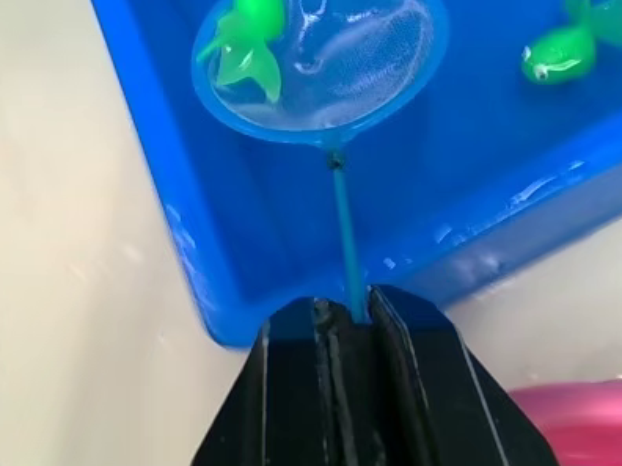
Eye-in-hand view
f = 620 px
Which has the lower depth value, the surface at [475, 324] or the surface at [189, 267]? Use a full sentence.
=> Of the surface at [475, 324] and the surface at [189, 267], the lower depth value goes to the surface at [189, 267].
Distance of the surface at [126, 393] from the lens? Give it in mm. Tell me briefly.
=> The camera depth at the surface at [126, 393] is 232 mm.
Which one is less deep in the scene, the surface at [313, 109] or the surface at [566, 58]? Use a full sentence.
=> In the depth comparison of the surface at [313, 109] and the surface at [566, 58], the closer one is the surface at [313, 109].
Is the surface at [285, 22] more distant from the camera than 400 mm?
=> nope
The surface at [214, 10] is less than 100 mm from camera, true?
=> nope
